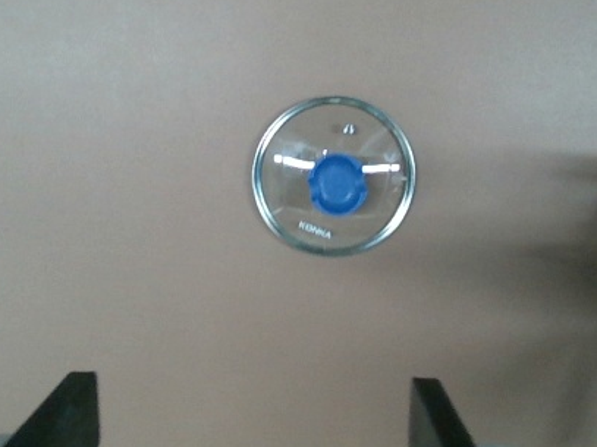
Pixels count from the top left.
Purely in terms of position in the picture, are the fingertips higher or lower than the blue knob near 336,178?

lower

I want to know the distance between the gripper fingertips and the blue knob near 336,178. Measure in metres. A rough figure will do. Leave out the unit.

0.41

